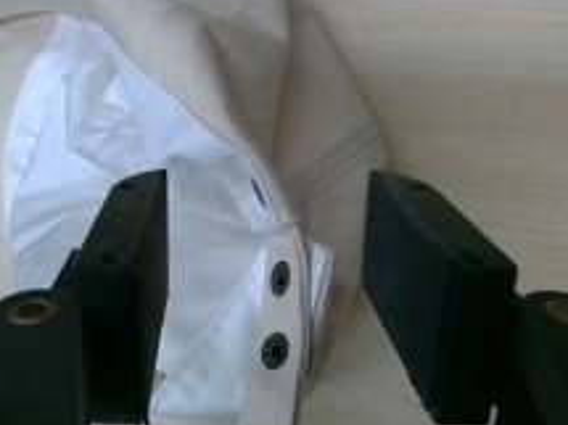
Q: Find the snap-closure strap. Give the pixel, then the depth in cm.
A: (281,320), 15 centimetres
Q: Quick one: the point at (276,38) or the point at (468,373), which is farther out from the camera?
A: the point at (276,38)
